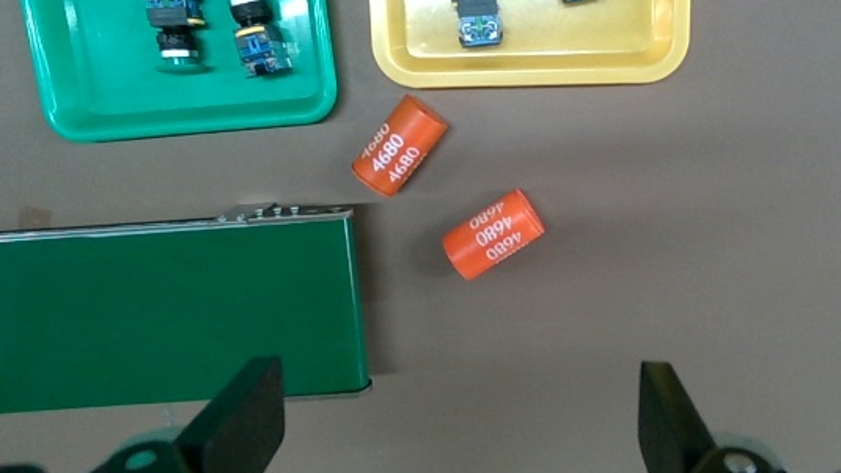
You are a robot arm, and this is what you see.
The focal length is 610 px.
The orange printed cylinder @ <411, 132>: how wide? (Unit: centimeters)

4.4

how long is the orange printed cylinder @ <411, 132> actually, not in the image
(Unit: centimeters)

8.5

